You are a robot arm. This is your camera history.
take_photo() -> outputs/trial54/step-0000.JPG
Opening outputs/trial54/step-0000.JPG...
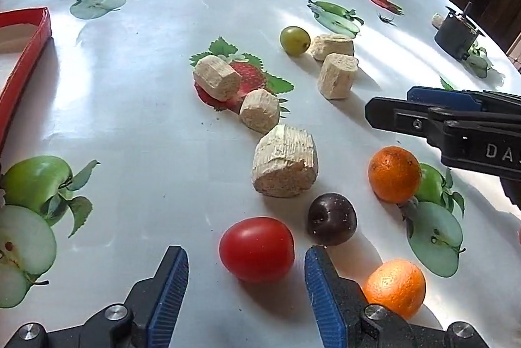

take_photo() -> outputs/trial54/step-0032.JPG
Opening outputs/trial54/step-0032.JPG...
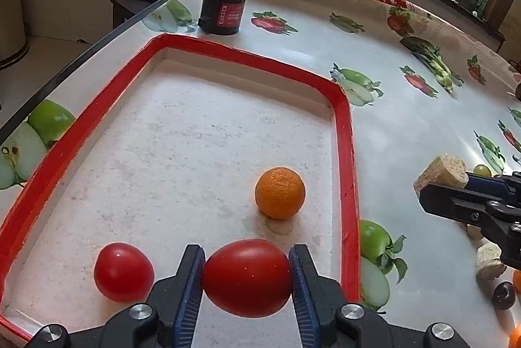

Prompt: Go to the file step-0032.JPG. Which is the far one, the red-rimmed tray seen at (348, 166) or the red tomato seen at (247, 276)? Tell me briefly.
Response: I'd go with the red-rimmed tray.

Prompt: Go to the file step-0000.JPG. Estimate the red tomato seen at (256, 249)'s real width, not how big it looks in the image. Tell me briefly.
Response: I'd say 3.4 centimeters.

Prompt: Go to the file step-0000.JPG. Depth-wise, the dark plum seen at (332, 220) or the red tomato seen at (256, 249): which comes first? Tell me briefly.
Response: I'd say the red tomato.

